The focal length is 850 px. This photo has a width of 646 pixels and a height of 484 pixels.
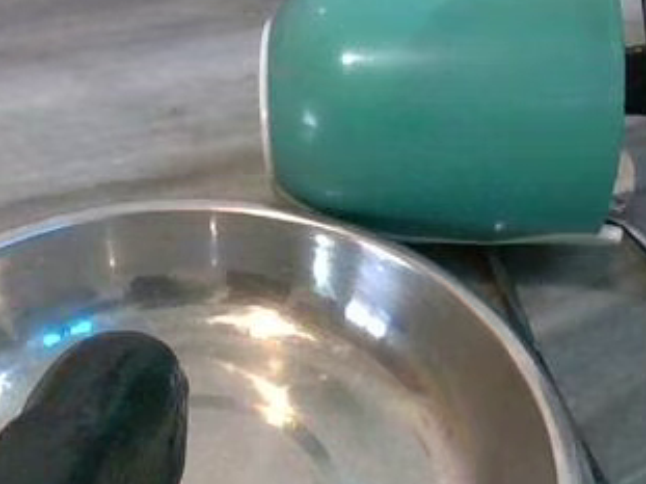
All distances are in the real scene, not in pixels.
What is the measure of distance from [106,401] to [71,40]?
0.322 m

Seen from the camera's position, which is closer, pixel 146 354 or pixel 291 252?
pixel 146 354

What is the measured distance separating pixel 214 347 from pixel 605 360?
0.113 m

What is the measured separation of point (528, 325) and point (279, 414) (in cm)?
8.4

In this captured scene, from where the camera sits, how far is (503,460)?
0.615 ft

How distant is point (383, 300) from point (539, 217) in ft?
0.179

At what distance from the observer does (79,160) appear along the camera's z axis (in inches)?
12.01

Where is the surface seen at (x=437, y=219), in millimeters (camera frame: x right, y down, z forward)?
(32, -6, 235)

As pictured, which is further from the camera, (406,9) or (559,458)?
(406,9)

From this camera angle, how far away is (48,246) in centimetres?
21.9

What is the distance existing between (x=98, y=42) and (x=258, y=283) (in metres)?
0.190

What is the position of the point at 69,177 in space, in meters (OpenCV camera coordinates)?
(-0.086, -0.021, 0.296)

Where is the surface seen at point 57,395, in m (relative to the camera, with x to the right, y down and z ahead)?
(-0.026, 0.015, 0.084)

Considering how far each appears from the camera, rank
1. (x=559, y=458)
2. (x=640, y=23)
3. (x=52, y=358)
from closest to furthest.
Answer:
1. (x=559, y=458)
2. (x=52, y=358)
3. (x=640, y=23)

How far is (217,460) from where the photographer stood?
0.661ft

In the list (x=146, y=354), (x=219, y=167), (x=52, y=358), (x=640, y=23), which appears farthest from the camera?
(x=219, y=167)

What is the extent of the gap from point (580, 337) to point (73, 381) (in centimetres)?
19.1

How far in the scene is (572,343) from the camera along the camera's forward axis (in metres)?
0.245

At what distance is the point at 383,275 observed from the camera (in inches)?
8.84

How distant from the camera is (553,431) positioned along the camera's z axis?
18.0cm

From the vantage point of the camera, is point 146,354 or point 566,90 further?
point 566,90

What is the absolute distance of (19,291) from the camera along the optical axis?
0.217 m

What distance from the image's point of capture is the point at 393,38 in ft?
0.750
